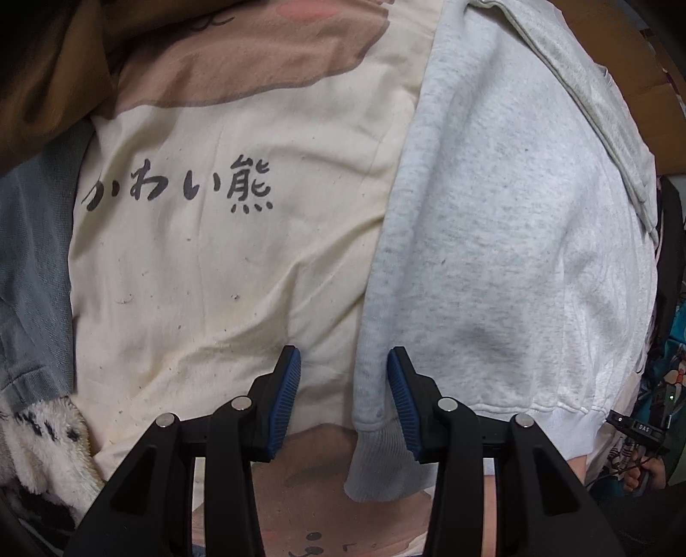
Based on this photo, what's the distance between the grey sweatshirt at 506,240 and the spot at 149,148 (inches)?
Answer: Roughly 8.0 in.
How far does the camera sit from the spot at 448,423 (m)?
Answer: I'd estimate 0.068 m.
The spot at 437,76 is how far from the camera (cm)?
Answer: Depth: 10.5 cm.
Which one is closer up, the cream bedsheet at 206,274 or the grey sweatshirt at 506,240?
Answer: The cream bedsheet is closer.
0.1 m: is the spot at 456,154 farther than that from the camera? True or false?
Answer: true
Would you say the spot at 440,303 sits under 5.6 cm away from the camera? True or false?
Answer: false
